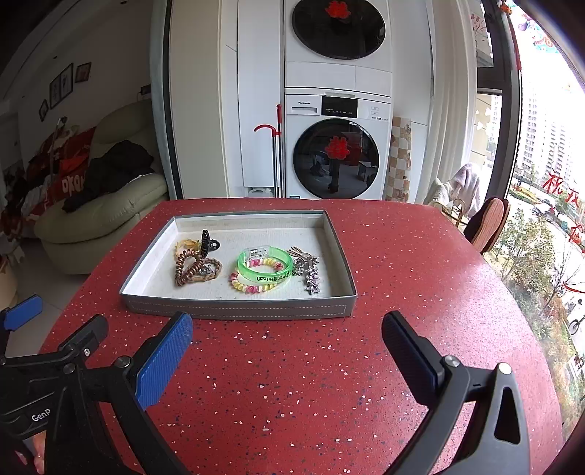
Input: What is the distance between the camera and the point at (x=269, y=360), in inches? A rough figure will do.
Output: 8 inches.
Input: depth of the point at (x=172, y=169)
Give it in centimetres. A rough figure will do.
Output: 100 centimetres.
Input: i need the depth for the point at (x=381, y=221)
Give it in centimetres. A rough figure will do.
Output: 44 centimetres.
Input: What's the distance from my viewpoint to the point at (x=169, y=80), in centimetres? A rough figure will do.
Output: 72 centimetres.
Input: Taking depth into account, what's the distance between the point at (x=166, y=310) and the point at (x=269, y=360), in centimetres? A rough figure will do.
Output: 14 centimetres.
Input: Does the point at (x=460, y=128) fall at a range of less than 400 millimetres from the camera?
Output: No.
